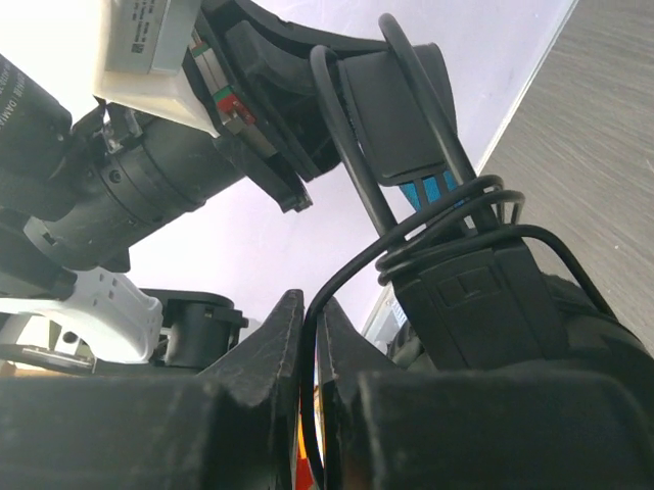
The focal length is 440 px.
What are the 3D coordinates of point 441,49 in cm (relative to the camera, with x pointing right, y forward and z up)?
(17.2, 66.7, 29.3)

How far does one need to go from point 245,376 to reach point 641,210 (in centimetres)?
48.6

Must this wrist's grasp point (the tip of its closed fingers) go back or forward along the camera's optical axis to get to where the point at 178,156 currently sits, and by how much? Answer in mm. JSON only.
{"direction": "forward", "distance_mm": 55}

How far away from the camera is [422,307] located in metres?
0.137

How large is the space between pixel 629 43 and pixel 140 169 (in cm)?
53.8

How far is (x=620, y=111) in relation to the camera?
0.482m

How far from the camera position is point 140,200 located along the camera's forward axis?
22.0 centimetres

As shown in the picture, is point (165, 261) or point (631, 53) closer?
point (631, 53)

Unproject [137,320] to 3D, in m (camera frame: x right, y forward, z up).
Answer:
(-0.183, 0.421, -0.073)

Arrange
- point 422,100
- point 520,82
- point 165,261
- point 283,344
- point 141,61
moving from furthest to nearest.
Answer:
point 165,261, point 520,82, point 422,100, point 141,61, point 283,344

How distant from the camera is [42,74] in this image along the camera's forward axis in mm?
572

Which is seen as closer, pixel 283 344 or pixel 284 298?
pixel 283 344

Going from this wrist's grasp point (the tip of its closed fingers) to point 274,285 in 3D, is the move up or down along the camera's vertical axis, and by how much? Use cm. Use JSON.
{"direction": "down", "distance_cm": 5.9}

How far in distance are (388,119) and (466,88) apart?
0.621 m

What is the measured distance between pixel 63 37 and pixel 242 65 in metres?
0.543

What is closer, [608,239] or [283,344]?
[283,344]

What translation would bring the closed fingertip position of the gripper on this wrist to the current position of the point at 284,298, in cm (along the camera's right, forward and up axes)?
(-0.7, -1.3, 0.3)

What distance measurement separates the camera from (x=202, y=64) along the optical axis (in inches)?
6.10

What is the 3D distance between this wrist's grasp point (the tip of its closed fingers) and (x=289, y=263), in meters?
0.697

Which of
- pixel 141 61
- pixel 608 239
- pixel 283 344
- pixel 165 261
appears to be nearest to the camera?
pixel 283 344

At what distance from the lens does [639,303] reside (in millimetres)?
421

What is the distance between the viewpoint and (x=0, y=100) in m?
0.190

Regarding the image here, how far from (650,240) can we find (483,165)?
0.302 m

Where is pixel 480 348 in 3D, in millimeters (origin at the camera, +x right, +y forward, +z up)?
(48, 138, -32)

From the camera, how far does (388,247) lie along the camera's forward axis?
14.0 cm

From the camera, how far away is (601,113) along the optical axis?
506mm

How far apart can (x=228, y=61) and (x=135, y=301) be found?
0.328m
